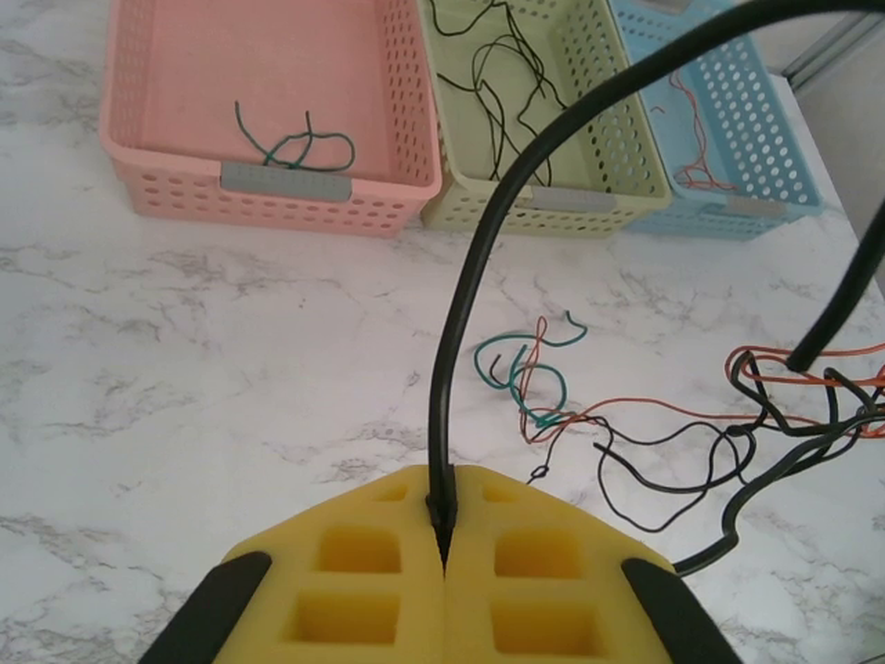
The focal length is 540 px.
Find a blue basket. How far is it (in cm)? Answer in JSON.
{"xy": [754, 155], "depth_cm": 61.0}
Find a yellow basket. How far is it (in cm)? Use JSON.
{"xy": [610, 179], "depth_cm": 52.4}
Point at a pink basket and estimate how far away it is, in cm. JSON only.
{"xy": [346, 61], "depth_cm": 48.9}
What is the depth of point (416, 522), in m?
0.072
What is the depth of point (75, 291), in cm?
34.6
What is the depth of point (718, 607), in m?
0.431
